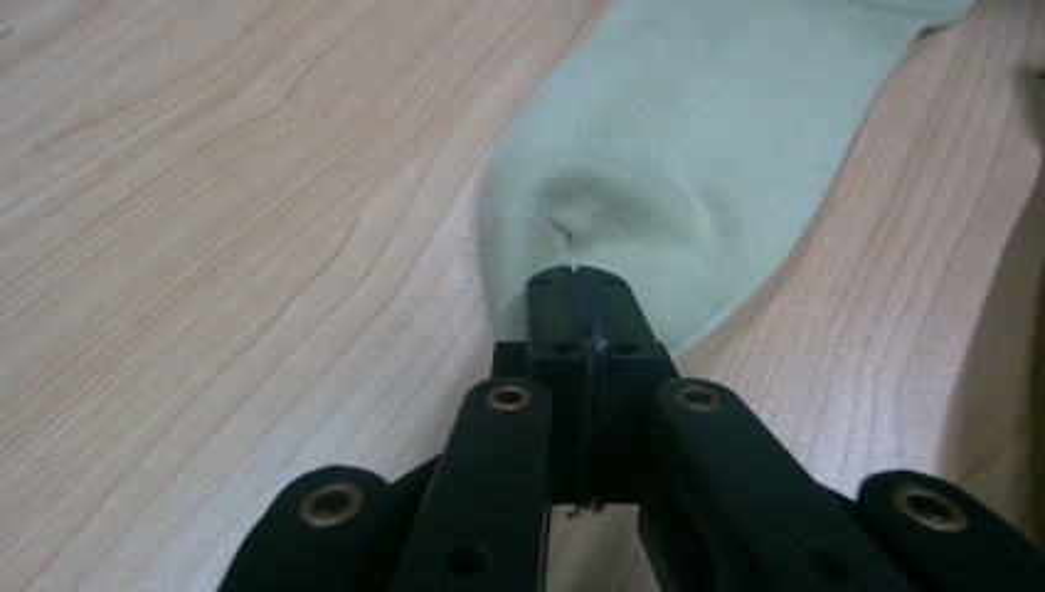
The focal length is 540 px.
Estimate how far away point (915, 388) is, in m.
0.105
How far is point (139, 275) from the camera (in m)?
0.130
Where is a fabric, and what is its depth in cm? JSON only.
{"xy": [669, 154], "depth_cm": 12.0}
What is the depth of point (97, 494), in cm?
10.6
